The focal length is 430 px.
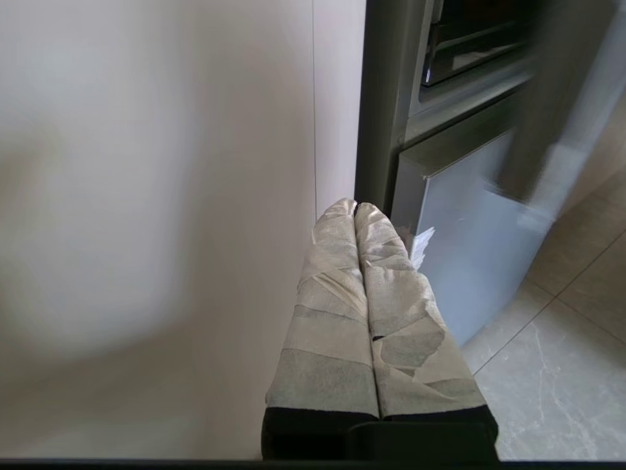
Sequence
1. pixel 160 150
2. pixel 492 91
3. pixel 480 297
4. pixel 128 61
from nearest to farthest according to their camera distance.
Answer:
pixel 128 61, pixel 160 150, pixel 492 91, pixel 480 297

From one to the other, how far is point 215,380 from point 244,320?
0.113 metres

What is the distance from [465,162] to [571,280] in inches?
44.27

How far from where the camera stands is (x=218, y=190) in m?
0.414

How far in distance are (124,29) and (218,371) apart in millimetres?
460

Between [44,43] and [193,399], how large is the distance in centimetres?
48.8

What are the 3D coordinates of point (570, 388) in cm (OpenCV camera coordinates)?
(71.4, 42.4, 115.6)

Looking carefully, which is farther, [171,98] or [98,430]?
[98,430]

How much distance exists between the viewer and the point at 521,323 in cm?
130.0

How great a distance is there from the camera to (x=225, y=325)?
0.550 meters

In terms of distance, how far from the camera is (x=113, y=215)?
355 millimetres

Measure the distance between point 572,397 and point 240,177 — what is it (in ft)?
3.838

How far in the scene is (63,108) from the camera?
0.285m

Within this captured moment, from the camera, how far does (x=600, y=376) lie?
1177 millimetres

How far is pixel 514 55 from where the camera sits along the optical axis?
641mm

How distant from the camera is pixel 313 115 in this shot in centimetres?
44.1

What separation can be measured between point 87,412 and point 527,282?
1349 millimetres

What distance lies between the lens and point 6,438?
0.415 m

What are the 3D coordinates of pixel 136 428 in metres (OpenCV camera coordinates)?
(-0.231, 0.253, 0.551)

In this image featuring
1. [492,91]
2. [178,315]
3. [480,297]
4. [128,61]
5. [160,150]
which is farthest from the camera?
[480,297]

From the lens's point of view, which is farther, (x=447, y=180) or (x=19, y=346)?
(x=447, y=180)

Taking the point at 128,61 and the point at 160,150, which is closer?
the point at 128,61

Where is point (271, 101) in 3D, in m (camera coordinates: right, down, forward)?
(-0.039, -0.124, 0.397)
